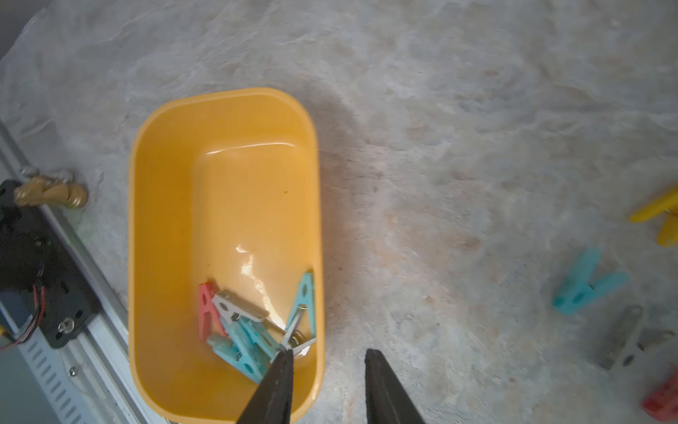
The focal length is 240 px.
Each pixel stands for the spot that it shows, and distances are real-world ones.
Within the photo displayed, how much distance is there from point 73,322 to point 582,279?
52.0cm

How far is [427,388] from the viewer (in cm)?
22.2

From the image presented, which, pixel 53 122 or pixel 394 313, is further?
pixel 53 122

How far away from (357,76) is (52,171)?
0.401 m

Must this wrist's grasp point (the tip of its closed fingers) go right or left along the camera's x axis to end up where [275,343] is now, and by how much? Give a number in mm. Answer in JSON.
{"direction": "left", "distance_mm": 52}

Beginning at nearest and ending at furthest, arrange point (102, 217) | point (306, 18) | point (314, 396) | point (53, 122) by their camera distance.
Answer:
point (314, 396) → point (306, 18) → point (102, 217) → point (53, 122)

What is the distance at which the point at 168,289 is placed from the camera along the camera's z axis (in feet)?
0.761

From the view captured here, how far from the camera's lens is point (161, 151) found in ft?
0.747

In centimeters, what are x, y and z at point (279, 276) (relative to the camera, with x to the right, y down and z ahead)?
(-5.1, 5.0, 24.5)

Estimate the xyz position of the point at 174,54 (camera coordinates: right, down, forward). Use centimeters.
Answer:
(-18.8, -19.4, 29.1)

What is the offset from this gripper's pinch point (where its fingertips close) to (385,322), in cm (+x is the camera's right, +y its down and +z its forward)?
(5.4, 3.8, 13.6)

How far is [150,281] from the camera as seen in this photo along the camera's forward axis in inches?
8.52

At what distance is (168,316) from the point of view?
0.230m

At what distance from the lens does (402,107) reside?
0.242 meters

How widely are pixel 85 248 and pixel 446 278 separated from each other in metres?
0.421

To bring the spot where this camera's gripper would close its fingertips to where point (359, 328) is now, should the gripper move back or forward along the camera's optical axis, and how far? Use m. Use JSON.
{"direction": "forward", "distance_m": 0.139}

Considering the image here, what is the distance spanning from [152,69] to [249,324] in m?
0.311

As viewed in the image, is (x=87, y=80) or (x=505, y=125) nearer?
(x=505, y=125)

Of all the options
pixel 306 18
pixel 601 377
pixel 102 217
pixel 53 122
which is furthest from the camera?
pixel 53 122

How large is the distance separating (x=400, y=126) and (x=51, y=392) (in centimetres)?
49.6

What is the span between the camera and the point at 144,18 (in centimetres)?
30.2

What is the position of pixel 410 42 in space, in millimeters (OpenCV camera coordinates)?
(85, -175, 244)

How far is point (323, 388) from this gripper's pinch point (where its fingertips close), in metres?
0.172

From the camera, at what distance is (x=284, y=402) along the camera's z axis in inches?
2.93

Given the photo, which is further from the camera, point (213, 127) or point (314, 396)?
point (213, 127)

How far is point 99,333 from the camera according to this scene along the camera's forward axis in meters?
0.282

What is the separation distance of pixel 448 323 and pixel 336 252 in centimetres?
12.2
